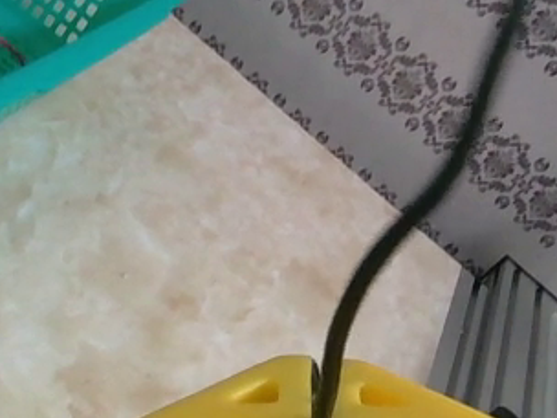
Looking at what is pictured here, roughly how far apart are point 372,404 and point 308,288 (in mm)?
449

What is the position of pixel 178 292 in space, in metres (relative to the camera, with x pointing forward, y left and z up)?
(0.457, 0.061, -0.050)

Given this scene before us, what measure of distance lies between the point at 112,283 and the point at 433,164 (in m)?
0.395

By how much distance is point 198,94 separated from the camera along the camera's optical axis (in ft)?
2.007

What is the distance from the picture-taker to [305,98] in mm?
745

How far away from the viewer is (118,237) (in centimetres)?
45.8

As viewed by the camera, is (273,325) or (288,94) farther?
(288,94)

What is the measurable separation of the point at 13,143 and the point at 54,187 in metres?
0.039

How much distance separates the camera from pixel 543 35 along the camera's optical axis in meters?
0.630

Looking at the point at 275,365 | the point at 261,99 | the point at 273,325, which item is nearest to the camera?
the point at 275,365

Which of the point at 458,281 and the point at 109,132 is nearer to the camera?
the point at 109,132

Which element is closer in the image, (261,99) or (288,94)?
(261,99)

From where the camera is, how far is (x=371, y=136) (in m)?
0.736

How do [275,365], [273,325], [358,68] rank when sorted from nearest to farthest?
1. [275,365]
2. [273,325]
3. [358,68]

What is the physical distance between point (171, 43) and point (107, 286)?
28.8 cm

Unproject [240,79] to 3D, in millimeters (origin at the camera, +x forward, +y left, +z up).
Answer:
(669, 35, 121)

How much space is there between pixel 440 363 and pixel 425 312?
4.8 cm

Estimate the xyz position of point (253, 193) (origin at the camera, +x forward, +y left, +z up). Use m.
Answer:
(0.566, 0.019, 0.013)

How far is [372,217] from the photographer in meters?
0.642

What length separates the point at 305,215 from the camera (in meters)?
0.585

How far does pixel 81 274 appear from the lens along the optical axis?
425 millimetres

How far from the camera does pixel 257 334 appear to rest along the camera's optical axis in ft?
1.546

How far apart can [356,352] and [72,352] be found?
205 mm
